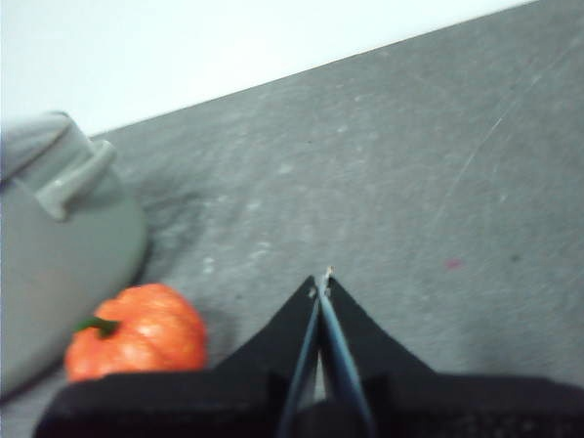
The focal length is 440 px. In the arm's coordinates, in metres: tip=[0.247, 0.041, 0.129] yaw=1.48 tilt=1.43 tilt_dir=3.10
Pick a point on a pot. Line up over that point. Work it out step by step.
Pot: pixel (60, 263)
Spot straight below the gripper: below the picture
Offset right in the picture: about -0.207 m
Offset up in the picture: about 0.146 m
Picture right, in the arm's axes = (cos(yaw), sin(yaw)) = (cos(1.48), sin(1.48)) = (0.091, 0.996)
Picture up, in the arm's axes = (-sin(yaw), cos(yaw)) = (-0.996, 0.091)
Move = offset right * picture right + offset up * picture up = -0.207 * (0.091, 0.996) + 0.146 * (-0.996, 0.091) = (-0.164, -0.193) m
New position = tip + move = (0.247, 0.041) + (-0.164, -0.193) = (0.083, -0.152) m
Length of the move = sqrt((-0.164)^2 + (-0.193)^2) = 0.253 m
Lined up before the move (within 0.02 m)? 0.253 >= 0.02, so no
